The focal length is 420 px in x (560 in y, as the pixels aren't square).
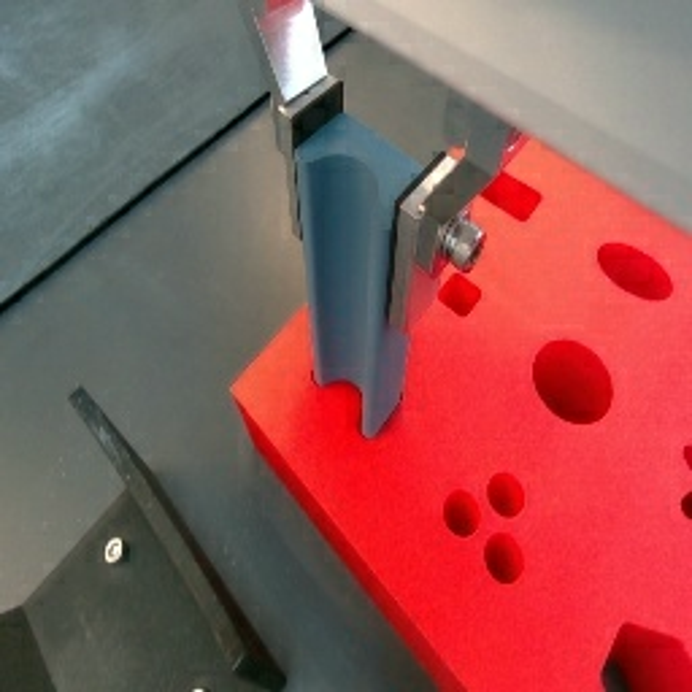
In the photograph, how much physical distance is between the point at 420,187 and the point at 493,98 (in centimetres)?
4.6

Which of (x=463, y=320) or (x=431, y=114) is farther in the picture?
(x=431, y=114)

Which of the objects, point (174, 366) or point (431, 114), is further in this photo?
point (431, 114)

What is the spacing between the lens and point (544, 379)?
0.220m

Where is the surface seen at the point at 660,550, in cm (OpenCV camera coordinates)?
(12.4, 5.9, 16.1)

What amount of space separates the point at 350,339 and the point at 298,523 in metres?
0.086

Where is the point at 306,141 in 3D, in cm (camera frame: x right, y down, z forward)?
(-1.0, -5.0, 13.8)

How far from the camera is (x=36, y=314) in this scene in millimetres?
309

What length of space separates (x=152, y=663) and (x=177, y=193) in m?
0.268

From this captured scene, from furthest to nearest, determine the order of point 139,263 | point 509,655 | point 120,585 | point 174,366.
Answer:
1. point 139,263
2. point 174,366
3. point 120,585
4. point 509,655

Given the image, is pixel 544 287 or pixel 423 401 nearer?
pixel 423 401

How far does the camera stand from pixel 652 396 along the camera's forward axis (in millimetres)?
189

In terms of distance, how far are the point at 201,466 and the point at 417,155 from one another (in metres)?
0.249

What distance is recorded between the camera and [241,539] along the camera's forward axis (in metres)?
0.224

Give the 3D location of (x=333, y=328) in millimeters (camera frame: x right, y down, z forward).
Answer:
(-2, -6, 185)

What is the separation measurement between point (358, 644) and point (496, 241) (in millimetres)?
174

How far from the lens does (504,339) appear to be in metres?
0.208

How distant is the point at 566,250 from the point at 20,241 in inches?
14.74

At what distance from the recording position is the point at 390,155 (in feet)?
0.430

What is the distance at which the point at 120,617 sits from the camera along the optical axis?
203 mm

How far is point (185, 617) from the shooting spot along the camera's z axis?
0.657 feet

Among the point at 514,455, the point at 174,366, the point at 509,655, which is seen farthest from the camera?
the point at 174,366

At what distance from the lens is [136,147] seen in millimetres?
352
